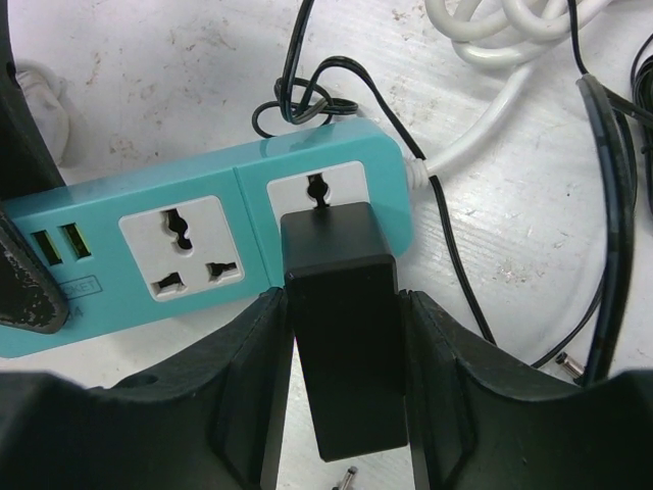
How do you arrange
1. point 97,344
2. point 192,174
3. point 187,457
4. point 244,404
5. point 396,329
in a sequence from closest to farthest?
point 187,457 → point 244,404 → point 396,329 → point 192,174 → point 97,344

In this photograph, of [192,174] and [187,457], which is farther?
[192,174]

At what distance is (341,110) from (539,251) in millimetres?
107

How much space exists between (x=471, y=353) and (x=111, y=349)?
0.656 ft

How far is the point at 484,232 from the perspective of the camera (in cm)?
18.2

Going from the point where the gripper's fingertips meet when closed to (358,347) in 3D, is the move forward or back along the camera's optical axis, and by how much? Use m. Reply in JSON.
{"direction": "back", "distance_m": 0.024}

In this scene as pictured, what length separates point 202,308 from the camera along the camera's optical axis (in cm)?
16.4

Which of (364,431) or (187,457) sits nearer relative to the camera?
(187,457)

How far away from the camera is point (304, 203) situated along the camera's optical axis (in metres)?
0.15

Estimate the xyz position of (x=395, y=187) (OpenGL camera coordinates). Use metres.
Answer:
(0.024, 0.019, -0.149)

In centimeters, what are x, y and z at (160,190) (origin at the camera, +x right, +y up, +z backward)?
(-5.2, 1.7, -14.5)

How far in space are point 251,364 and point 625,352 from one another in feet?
0.48

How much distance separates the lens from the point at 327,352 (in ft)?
0.41

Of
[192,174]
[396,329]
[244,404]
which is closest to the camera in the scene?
[244,404]

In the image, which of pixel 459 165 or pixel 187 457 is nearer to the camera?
pixel 187 457

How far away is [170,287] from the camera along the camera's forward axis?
16.1 cm

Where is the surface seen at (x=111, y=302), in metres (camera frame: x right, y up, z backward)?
(-0.074, -0.020, -0.158)

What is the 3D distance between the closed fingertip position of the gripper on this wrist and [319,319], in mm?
29

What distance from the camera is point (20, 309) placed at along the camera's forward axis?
5.85 inches

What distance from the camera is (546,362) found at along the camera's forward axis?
0.17 metres

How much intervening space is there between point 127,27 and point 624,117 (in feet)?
0.83

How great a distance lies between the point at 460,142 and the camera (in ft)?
0.60

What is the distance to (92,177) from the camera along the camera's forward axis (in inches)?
9.64

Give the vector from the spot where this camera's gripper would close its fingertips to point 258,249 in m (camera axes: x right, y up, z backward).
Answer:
(-0.030, 0.016, -0.006)

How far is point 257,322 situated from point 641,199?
0.511 ft

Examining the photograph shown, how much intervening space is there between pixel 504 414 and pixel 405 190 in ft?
0.34

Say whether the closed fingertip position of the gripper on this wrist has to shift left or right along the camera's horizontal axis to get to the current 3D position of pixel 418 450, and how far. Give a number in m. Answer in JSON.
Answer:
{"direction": "right", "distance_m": 0.019}
